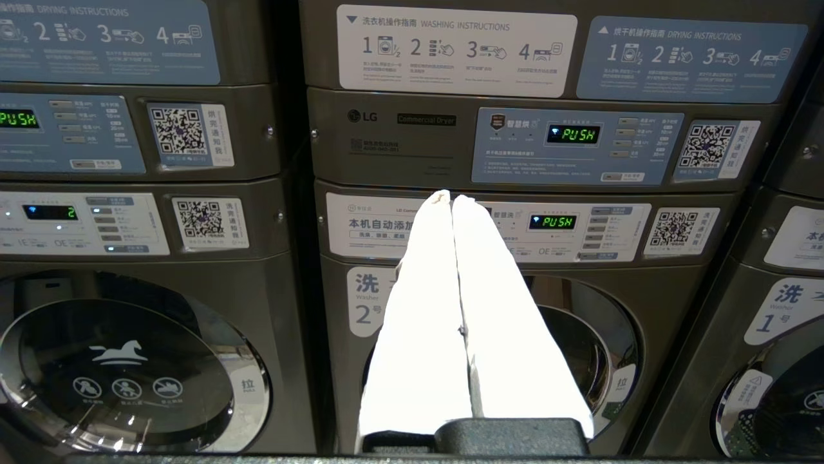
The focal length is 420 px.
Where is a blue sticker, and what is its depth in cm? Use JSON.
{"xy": [656, 60], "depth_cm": 52.3}
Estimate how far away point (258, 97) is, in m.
0.561
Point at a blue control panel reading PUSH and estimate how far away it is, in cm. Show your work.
Pixel: (542, 147)
Edge pixels: (475, 145), (672, 150)
Apparent span = sqrt((672 - 475)^2 + (150 - 145)^2) = 197 px
True span ≈ 27.8 cm
Distance = focal length * true span / apparent span = 420 * 27.8 / 197 = 59.3 cm
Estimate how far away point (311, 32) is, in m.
0.514
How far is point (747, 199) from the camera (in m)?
0.685
